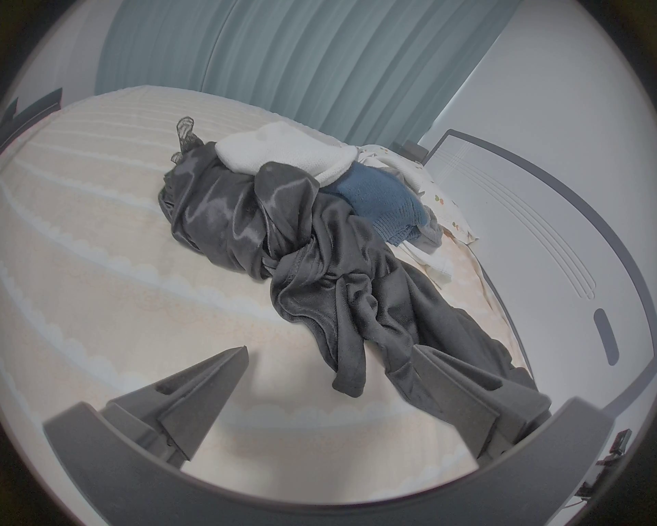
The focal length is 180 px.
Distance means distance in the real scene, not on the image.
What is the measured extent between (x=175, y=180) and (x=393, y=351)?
256 mm

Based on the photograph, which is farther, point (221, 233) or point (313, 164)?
point (313, 164)

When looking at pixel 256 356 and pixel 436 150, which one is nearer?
pixel 256 356

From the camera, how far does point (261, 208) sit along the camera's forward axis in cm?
13.2

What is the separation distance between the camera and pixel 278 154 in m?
0.161

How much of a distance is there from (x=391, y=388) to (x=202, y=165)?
10.98 inches

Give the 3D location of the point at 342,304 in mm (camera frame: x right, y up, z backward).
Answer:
(11, -34, -143)

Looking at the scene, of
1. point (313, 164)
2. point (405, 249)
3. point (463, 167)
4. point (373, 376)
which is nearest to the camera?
point (373, 376)

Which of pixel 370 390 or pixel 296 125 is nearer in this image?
pixel 370 390

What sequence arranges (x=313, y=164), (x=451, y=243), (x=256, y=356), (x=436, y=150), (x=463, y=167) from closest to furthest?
(x=256, y=356), (x=313, y=164), (x=451, y=243), (x=463, y=167), (x=436, y=150)

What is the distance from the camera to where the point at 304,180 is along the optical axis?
139 millimetres

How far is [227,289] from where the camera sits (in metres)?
0.130

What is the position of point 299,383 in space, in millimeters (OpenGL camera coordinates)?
(-20, -86, -111)

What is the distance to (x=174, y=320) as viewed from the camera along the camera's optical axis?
96mm

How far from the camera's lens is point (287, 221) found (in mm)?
139

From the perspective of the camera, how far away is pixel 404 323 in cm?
17.1

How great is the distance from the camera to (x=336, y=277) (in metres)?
0.156

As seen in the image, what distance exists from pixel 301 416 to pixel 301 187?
0.171 m

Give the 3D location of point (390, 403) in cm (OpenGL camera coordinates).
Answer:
(5.5, -12.3, -12.5)

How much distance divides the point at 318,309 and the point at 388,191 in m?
0.191

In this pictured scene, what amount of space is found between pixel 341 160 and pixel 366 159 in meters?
0.124

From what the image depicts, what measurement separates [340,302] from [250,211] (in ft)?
0.342

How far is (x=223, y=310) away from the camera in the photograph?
0.390 ft
